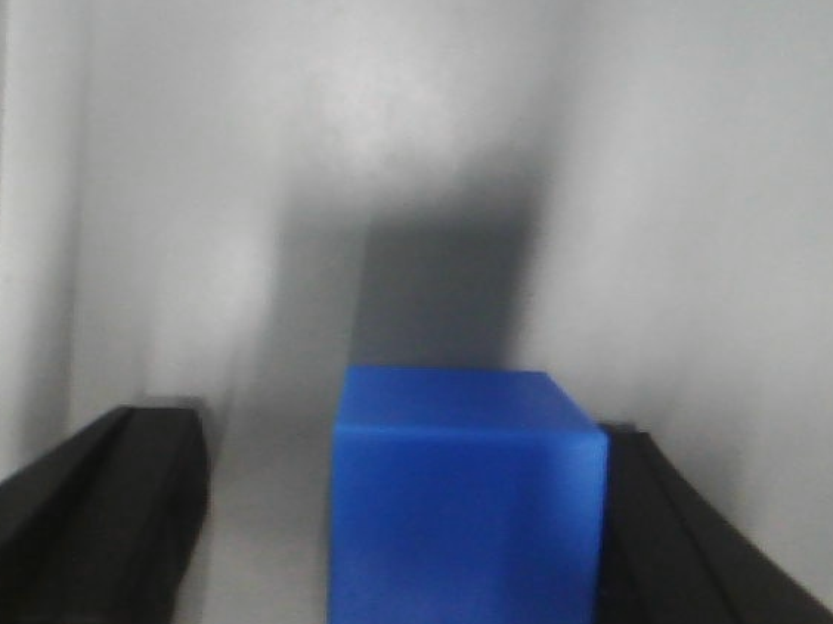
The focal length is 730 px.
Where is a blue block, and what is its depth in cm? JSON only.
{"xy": [468, 472], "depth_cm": 9.3}
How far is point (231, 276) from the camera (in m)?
0.119
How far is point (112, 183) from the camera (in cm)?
11.6
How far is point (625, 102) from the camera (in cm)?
11.6
